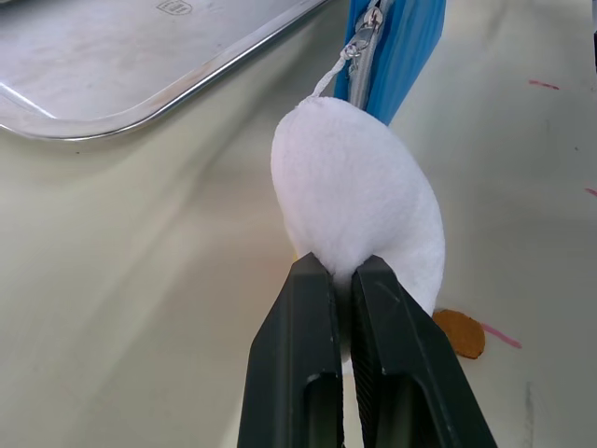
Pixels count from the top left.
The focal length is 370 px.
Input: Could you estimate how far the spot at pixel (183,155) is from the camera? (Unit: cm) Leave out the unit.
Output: 18.0
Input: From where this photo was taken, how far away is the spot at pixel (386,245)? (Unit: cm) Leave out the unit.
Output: 8.9
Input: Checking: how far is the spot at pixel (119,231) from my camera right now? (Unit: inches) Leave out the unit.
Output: 6.0
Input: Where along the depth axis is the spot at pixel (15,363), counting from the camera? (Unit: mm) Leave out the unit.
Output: 122
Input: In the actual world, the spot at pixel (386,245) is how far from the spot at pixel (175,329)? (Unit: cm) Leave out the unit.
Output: 8.6
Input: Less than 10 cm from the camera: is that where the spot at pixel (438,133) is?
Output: No
